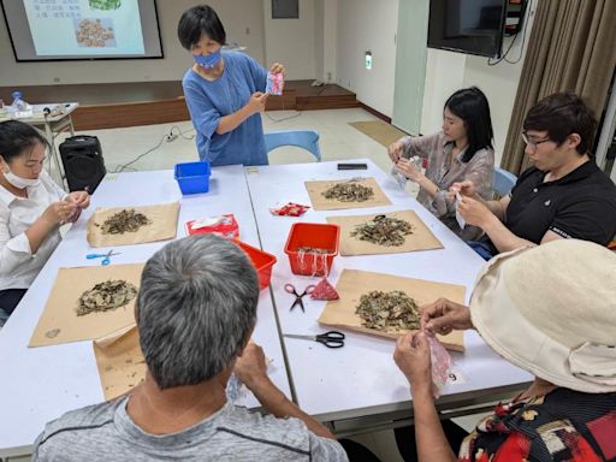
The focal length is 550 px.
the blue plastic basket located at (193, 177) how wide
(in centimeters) ~15.1 cm
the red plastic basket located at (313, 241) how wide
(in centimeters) ~18.1 cm
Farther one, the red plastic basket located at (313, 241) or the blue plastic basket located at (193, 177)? the blue plastic basket
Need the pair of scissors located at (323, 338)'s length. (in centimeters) ~17.4 cm
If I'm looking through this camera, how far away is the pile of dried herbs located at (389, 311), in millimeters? ~1664 mm
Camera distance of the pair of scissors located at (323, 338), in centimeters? ~159.6 cm
